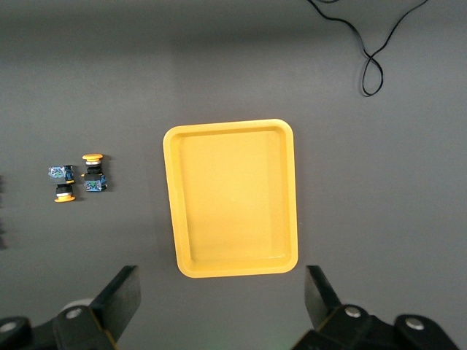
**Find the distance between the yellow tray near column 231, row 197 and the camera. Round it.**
around 62cm

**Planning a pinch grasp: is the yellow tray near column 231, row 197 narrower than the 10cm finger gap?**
no

